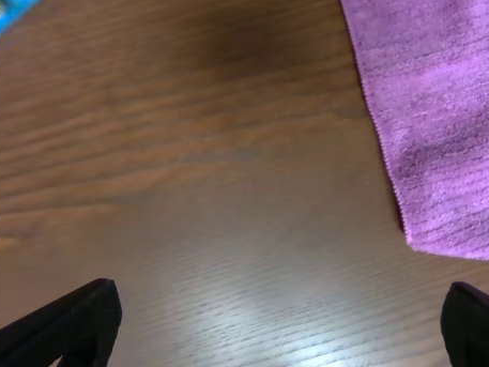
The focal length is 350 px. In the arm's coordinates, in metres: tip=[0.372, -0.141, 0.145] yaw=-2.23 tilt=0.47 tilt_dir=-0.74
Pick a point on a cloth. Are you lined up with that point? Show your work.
Cloth: at (487, 55)
Where the gripper would land: (267, 224)
Error right in the image ≈ 0.157 m
Error up in the image ≈ 0.121 m
Image right, in the arm's axes = (cos(yaw), sin(yaw)) = (cos(-2.23), sin(-2.23)) = (-0.612, -0.790)
Image up, in the arm's axes = (-sin(yaw), cos(yaw)) = (0.790, -0.612)
Move = error right × image right + error up × image up = 0.157 × (-0.612, -0.790) + 0.121 × (0.790, -0.612) = (0.000, -0.198) m
Target = tip + move = (0.372, -0.141) + (0.000, -0.198) = (0.372, -0.339) m
Length of the move = √(0.000² + (-0.198)²) = 0.198 m
Lined up (within 0.02 m)? 0.198 ≥ 0.02, so no
